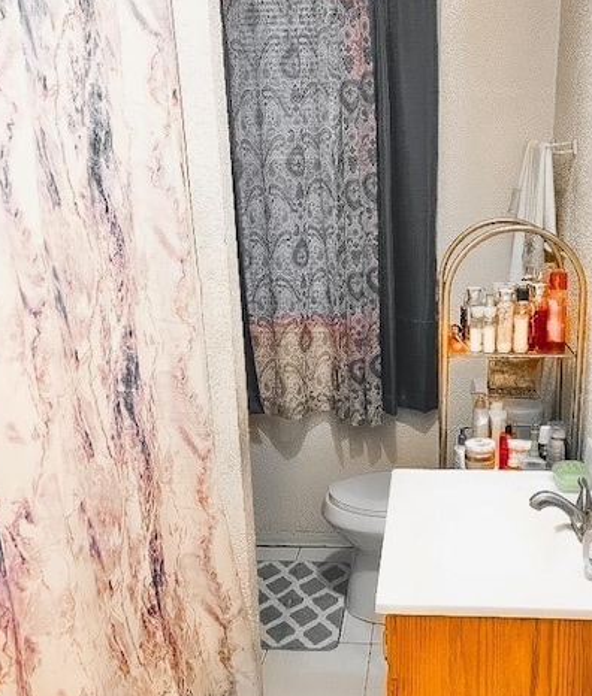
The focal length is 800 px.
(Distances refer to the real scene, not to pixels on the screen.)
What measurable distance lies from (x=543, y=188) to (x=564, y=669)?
1.39 metres

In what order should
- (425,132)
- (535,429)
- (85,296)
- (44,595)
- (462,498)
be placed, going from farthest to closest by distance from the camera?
1. (425,132)
2. (535,429)
3. (462,498)
4. (85,296)
5. (44,595)

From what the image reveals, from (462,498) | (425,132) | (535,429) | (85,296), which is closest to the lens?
(85,296)

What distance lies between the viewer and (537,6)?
2.52m

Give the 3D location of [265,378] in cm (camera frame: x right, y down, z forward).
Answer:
(-11, 11, 289)

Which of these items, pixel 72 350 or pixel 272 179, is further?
pixel 272 179

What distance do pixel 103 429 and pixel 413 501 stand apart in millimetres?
698

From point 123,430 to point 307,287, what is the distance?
1.40 m

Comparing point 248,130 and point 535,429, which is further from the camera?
point 248,130

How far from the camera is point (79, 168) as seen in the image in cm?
135

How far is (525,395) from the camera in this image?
213cm

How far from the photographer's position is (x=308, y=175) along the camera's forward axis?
268 cm

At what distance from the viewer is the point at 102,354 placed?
4.60ft

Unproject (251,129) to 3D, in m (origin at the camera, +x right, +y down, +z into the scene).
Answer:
(-0.14, -0.71, 2.68)

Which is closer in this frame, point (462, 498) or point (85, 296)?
point (85, 296)

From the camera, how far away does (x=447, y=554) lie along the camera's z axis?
1480 millimetres

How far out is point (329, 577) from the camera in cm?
295

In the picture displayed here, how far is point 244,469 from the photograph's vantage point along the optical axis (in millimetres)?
2045

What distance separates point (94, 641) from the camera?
1.29 meters

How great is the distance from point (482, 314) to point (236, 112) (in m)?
1.18

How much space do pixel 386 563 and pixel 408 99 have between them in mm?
1669

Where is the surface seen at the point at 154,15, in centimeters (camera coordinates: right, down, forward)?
(-28, -66, 167)

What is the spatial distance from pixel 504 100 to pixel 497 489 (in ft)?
4.60
